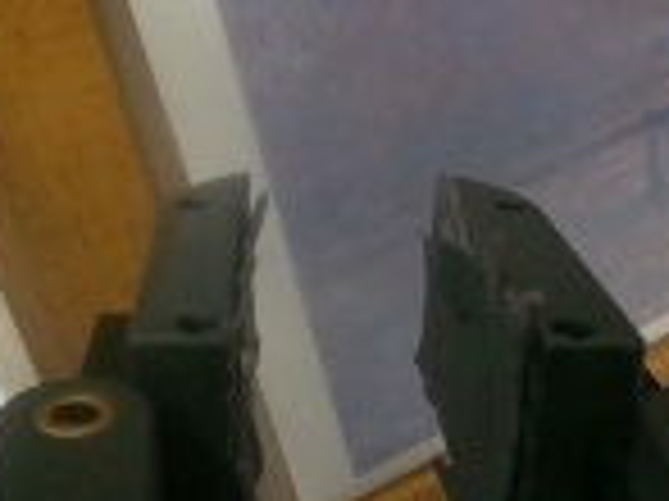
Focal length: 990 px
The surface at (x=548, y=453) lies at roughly 8cm from the camera.
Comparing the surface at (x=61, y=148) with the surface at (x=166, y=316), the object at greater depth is the surface at (x=61, y=148).
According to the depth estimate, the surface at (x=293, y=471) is 17cm from the camera.
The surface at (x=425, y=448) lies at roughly 18cm from the camera.
